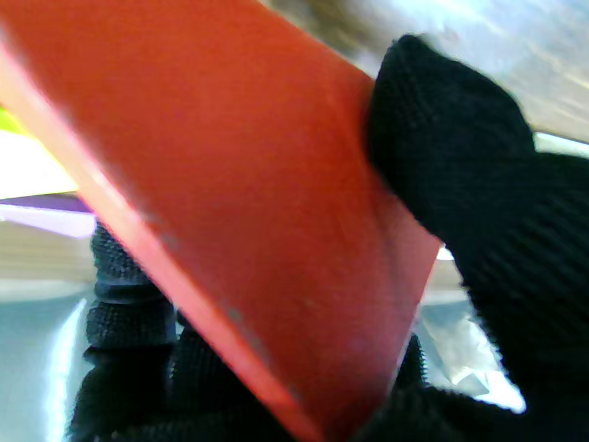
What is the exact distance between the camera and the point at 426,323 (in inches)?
27.92

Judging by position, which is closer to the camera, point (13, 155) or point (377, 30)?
point (377, 30)

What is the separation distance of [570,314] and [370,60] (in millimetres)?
74

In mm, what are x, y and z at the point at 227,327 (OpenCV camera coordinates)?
(-11, 17, 54)

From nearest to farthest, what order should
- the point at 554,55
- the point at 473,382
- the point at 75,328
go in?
the point at 554,55, the point at 75,328, the point at 473,382

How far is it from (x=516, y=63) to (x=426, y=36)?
0.100ft

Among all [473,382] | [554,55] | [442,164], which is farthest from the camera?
[473,382]

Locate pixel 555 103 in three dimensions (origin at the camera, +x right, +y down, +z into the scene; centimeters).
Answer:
(8.4, -3.8, 11.4)

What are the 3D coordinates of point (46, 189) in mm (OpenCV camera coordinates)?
(-108, -13, 137)

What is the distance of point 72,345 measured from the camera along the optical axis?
42.2 cm

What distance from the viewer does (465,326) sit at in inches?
29.15

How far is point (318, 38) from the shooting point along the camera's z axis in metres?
0.08

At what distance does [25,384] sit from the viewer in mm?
389

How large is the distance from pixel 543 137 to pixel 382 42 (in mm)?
89

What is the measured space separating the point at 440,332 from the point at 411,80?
0.75m

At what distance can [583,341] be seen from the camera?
48 millimetres

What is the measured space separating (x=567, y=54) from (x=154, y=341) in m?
0.15

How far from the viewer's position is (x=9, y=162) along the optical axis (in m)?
0.11

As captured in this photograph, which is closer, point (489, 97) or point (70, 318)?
point (489, 97)

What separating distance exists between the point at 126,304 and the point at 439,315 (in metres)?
0.73

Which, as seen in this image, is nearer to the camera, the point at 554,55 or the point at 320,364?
the point at 320,364

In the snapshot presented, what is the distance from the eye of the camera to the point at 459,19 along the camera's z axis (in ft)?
0.26

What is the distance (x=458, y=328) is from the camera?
0.73 m
